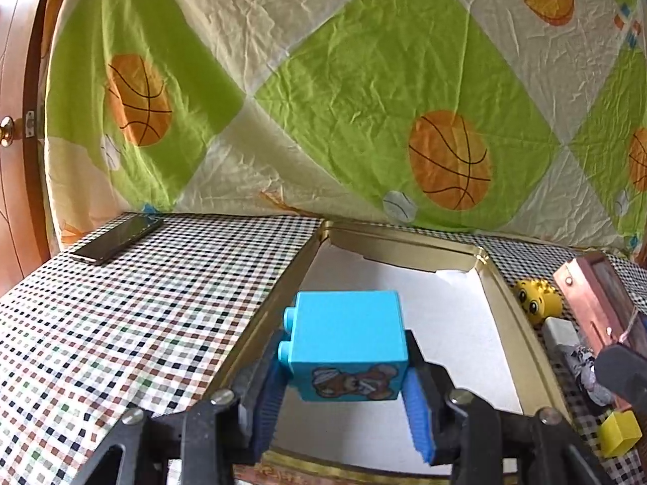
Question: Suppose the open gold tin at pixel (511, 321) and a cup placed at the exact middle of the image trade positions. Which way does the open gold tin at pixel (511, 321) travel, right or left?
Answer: Left

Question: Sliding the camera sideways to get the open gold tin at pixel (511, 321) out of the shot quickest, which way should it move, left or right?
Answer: Left

